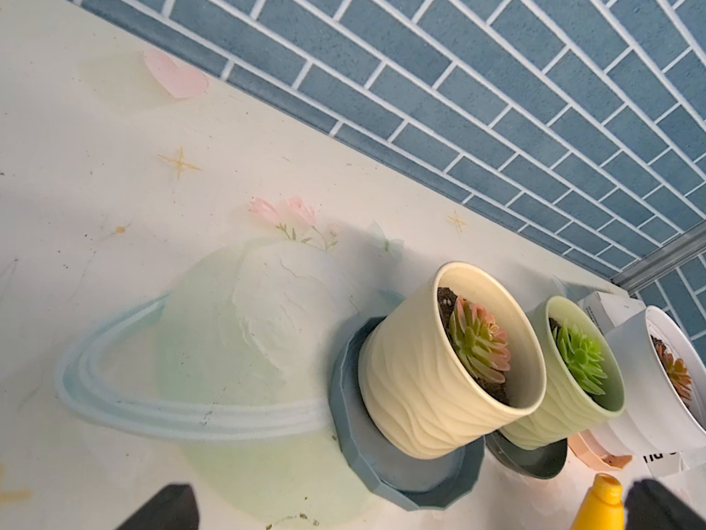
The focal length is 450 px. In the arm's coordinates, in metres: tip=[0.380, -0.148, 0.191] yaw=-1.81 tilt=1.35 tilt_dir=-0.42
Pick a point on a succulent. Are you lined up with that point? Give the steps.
Succulent: at (480, 340)
Where the gripper would land if lowered vertically: below the image
Error right in the image ≈ 0.135 m
Error up in the image ≈ 0.140 m
Image right, in the arm's axes = (cos(yaw), sin(yaw)) = (cos(-1.81), sin(-1.81)) = (-0.237, -0.972)
Image up, in the arm's axes = (-sin(yaw), cos(yaw)) = (0.972, -0.237)
Move = error right × image right + error up × image up = 0.135 × (-0.237, -0.972) + 0.140 × (0.972, -0.237) = (0.104, -0.164) m
Goal = tip + move = (0.380, -0.148) + (0.104, -0.164) = (0.484, -0.312) m
Distance to move = √(0.104² + (-0.164)²) = 0.194 m
Lined up (within 0.02 m)? 0.194 ≥ 0.02, so no
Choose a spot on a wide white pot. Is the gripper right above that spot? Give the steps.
Wide white pot: at (431, 410)
Where the gripper would land if lowered vertically: below the image
Error right in the image ≈ 0.114 m
Error up in the image ≈ 0.098 m
Image right, in the arm's axes = (cos(yaw), sin(yaw)) = (cos(-1.81), sin(-1.81)) = (-0.237, -0.972)
Image up, in the arm's axes = (-sin(yaw), cos(yaw)) = (0.972, -0.237)
Move = error right × image right + error up × image up = 0.114 × (-0.237, -0.972) + 0.098 × (0.972, -0.237) = (0.068, -0.134) m
Goal = tip + move = (0.380, -0.148) + (0.068, -0.134) = (0.448, -0.282) m
Distance to move = √(0.068² + (-0.134)²) = 0.150 m
Lined up (within 0.02 m)? 0.150 ≥ 0.02, so no
